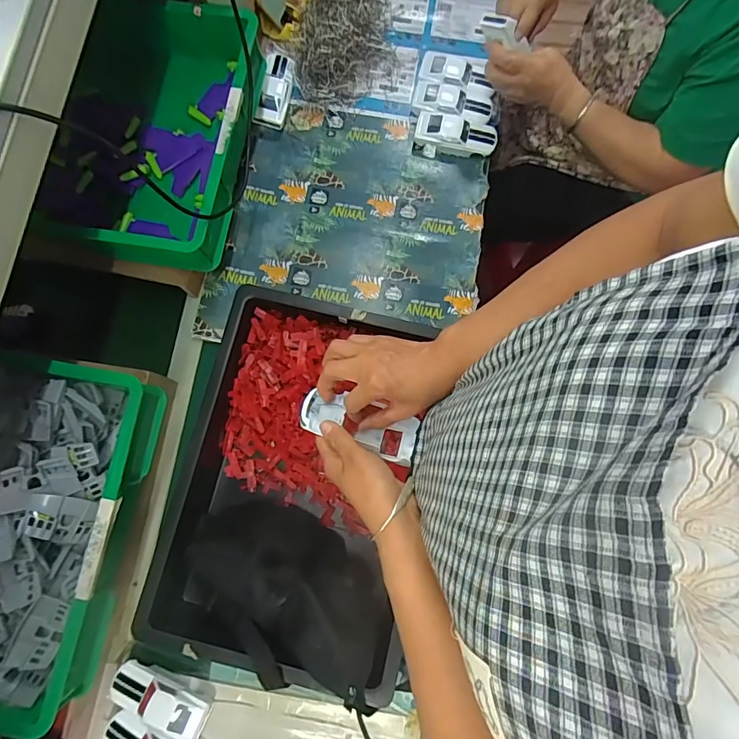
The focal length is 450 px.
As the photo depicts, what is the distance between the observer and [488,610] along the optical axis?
0.20 m

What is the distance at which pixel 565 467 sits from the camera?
19.8 cm

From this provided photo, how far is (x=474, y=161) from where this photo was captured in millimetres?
736

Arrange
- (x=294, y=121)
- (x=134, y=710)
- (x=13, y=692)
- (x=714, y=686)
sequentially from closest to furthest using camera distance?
(x=714, y=686) → (x=13, y=692) → (x=134, y=710) → (x=294, y=121)

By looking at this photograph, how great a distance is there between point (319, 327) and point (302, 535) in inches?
10.66

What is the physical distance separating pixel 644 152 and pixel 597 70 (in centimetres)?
18.8

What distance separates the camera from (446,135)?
2.386 ft

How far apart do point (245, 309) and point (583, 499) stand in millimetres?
528

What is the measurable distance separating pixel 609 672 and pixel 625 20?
850mm

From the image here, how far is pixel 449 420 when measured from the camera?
0.36 meters

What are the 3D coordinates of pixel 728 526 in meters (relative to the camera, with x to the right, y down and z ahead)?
(0.119, 0.052, 0.148)

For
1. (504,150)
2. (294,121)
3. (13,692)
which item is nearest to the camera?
(13,692)

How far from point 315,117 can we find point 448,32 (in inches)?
11.46

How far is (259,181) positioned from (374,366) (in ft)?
1.50

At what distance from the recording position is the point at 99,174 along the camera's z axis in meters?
0.63

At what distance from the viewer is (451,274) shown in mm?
700

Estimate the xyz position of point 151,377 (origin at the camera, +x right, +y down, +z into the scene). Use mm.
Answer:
(-285, 10, 585)

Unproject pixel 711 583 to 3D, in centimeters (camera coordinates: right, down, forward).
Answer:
(11.1, 7.0, 14.6)

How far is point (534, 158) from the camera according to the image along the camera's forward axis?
0.88 meters

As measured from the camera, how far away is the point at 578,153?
0.80 metres

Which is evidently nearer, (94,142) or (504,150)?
(94,142)

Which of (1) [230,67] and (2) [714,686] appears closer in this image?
(2) [714,686]

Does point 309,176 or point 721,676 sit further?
point 309,176
